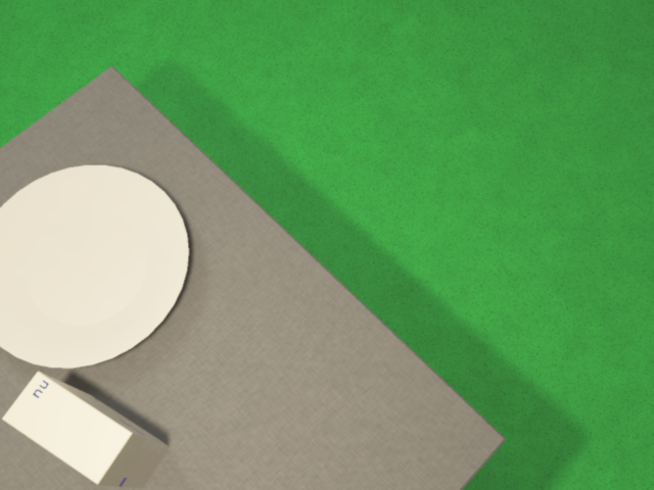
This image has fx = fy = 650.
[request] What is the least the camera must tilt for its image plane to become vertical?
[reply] 68°
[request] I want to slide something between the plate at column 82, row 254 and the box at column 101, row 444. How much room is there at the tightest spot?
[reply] 2.6 cm
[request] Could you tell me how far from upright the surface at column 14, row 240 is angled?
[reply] 66°
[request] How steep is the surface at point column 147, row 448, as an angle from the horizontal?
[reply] 90°
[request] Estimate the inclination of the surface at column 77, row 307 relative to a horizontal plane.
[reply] 0°
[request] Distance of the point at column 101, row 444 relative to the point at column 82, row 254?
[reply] 26.4 cm
